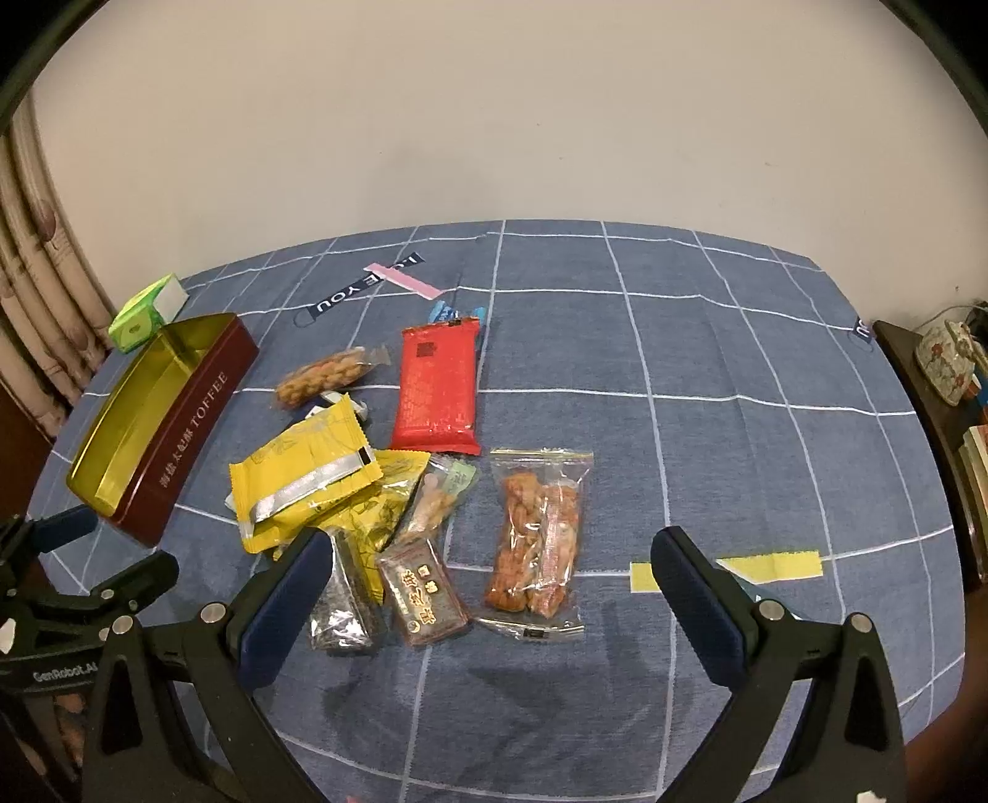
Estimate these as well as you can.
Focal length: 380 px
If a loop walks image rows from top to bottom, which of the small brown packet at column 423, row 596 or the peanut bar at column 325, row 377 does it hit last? The small brown packet.
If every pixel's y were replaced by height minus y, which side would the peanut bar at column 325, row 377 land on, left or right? Left.
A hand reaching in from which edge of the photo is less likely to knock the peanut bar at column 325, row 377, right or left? Right.
